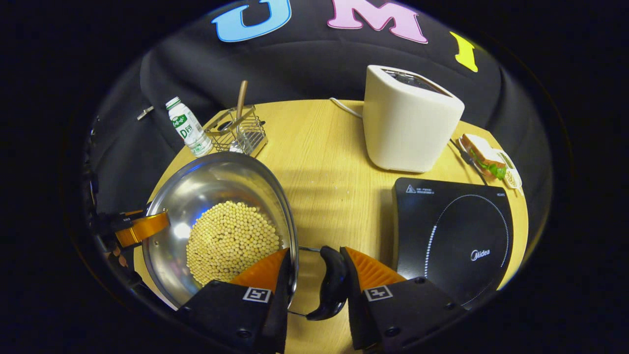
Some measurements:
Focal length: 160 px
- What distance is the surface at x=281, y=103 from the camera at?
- approximately 0.490 m
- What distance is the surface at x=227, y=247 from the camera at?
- approximately 0.176 m
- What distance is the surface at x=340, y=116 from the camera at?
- approximately 0.392 m
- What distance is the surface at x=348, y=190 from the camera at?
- approximately 0.251 m
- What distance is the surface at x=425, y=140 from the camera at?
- approximately 0.184 m
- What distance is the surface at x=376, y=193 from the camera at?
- approximately 0.240 m
